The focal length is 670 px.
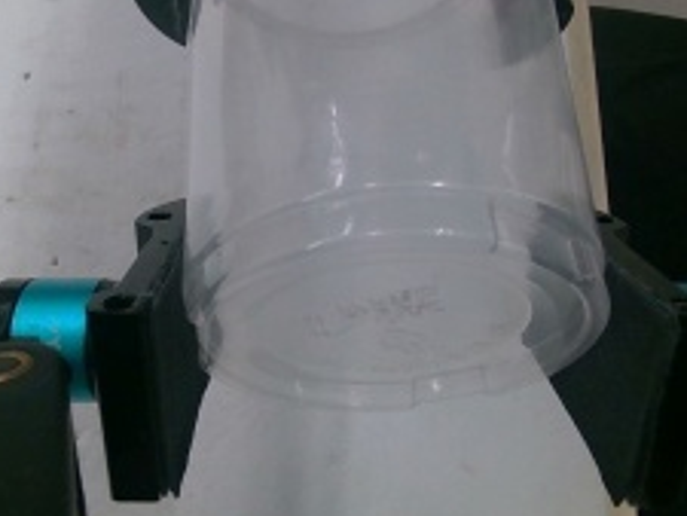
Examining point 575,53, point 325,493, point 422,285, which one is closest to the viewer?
point 422,285

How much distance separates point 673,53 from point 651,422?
360 millimetres

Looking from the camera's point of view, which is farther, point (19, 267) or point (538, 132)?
point (19, 267)

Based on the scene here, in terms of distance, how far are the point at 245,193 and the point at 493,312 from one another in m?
0.036

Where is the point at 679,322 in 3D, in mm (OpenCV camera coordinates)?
(39, 7, 78)

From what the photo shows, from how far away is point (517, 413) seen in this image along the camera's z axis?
8.76 inches

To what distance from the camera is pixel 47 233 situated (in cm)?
22.0

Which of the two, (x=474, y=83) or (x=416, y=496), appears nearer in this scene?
(x=474, y=83)

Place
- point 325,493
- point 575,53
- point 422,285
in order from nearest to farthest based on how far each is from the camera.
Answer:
1. point 422,285
2. point 325,493
3. point 575,53

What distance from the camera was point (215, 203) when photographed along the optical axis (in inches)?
3.38

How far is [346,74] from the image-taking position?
83mm

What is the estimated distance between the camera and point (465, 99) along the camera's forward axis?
0.275 feet

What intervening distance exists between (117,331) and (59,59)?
188 millimetres

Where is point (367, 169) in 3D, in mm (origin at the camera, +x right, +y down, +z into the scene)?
(3, -11, 79)

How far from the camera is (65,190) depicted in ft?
0.733

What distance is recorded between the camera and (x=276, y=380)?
9.6 centimetres

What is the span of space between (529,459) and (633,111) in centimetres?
22.5

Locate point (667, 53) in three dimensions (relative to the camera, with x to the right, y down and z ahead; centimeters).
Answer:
(18.4, -11.7, 38.1)

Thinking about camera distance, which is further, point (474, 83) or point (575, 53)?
point (575, 53)

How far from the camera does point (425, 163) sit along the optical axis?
8.0cm

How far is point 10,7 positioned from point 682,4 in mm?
1045

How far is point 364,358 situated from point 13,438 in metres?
0.048

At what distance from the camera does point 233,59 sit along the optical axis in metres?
0.089
